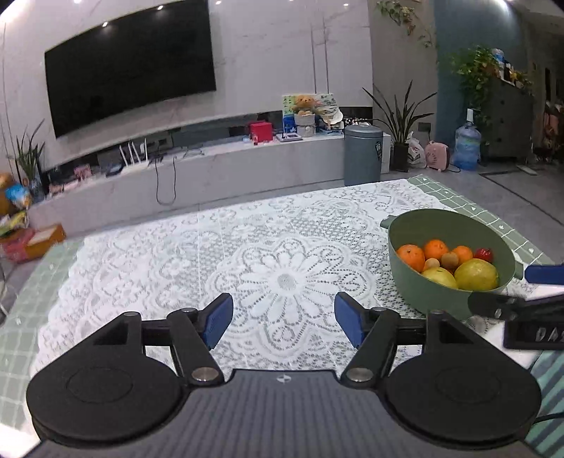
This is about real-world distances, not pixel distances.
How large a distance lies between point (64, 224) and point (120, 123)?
83.0cm

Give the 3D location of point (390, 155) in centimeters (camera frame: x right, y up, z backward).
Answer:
(85.3, 63.6, -190.3)

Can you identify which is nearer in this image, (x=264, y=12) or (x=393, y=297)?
(x=393, y=297)

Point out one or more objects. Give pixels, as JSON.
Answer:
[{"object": "white lace cloth", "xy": [282, 254]}]

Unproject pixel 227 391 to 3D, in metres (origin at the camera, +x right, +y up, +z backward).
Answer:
(-0.013, -0.037, -0.054)

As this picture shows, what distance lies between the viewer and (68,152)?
4.596 ft

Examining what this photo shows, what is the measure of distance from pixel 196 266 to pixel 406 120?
1.986m

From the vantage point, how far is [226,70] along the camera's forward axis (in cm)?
147.7

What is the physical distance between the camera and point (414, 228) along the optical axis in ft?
1.258

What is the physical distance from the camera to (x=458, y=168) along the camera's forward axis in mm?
2026

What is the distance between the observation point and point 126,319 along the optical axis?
0.274ft

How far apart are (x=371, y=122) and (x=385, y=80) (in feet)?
1.306

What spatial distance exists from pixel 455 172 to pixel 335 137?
3.929 ft

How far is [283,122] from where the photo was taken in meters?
1.758

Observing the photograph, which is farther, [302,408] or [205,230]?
[205,230]

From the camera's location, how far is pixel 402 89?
1.820 metres

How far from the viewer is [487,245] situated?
32.5 cm

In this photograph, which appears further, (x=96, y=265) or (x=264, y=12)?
(x=264, y=12)
